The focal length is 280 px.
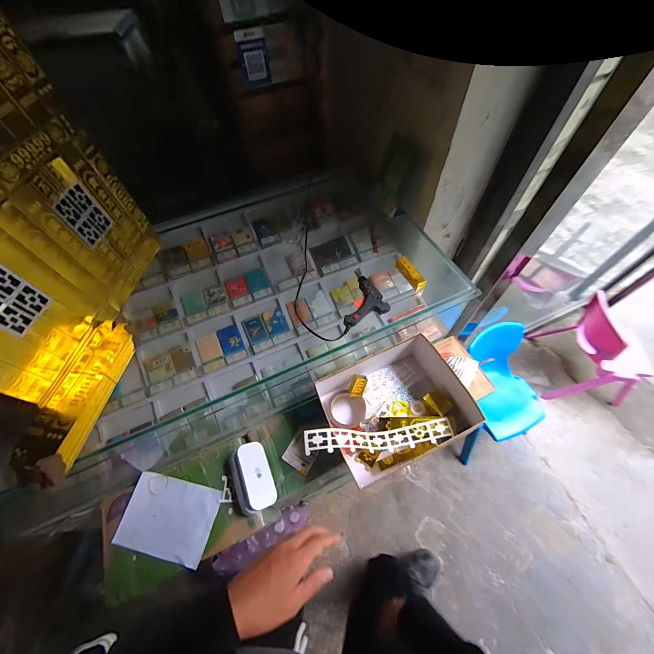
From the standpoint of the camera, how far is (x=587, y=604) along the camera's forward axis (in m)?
0.949

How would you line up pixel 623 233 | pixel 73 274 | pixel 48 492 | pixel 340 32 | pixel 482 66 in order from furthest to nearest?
pixel 623 233, pixel 340 32, pixel 48 492, pixel 73 274, pixel 482 66

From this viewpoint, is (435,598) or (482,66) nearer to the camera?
(482,66)

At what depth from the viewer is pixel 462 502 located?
3.700 ft

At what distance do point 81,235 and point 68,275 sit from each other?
82 mm

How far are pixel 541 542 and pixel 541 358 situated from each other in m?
0.801

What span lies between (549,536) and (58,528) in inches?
61.31

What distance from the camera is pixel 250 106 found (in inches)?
35.49

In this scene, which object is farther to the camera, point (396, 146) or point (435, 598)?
point (435, 598)

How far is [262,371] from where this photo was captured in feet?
2.533

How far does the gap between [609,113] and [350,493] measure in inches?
50.91

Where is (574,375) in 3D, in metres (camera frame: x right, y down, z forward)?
(1.231, 0.242, 1.411)

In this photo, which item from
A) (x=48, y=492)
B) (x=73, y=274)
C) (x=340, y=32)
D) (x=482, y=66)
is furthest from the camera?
(x=340, y=32)

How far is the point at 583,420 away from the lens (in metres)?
1.248

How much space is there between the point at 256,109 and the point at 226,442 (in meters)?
1.013

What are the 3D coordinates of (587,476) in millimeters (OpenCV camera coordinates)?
(1059, 609, 1154)

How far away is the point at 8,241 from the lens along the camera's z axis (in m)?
0.446

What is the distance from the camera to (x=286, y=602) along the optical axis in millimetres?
322

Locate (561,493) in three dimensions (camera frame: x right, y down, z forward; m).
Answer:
(0.913, 0.649, 1.104)

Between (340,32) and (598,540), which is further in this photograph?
(598,540)

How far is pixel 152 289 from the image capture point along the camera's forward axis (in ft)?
2.531

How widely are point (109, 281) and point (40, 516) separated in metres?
0.563

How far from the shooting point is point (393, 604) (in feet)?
1.593
